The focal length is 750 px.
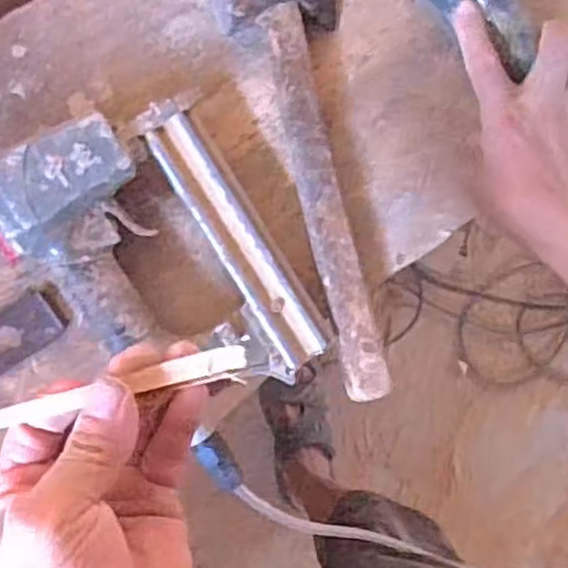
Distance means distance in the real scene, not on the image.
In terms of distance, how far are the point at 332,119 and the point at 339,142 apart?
0.017 meters

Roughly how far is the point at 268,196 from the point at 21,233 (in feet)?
0.590

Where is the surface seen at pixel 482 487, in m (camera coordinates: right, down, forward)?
(0.355, 0.363, 1.332)

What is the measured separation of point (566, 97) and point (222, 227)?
245 millimetres

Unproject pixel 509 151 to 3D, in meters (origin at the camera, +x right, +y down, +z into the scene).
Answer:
(0.148, -0.087, 0.495)

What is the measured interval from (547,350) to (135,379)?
3.715ft

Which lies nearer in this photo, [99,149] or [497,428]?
[99,149]

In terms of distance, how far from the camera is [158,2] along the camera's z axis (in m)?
0.545

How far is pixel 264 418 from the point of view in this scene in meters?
1.252

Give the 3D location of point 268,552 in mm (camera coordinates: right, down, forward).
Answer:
(-27, 466, 1294)

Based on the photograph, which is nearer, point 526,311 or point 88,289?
point 88,289

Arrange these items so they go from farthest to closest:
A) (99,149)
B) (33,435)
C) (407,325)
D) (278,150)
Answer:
(407,325)
(278,150)
(99,149)
(33,435)

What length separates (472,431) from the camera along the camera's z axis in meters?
1.313

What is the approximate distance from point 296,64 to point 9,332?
27.8 centimetres

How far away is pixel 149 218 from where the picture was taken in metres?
0.538

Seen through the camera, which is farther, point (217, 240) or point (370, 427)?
point (370, 427)

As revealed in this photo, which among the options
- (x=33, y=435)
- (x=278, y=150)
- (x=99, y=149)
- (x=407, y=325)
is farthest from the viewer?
(x=407, y=325)

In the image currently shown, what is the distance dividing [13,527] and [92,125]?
0.280 meters

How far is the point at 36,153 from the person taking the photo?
0.471m

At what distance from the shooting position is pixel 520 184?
0.494 metres

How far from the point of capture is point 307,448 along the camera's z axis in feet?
3.977

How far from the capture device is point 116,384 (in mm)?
309

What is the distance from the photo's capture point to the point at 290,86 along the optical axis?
20.96 inches
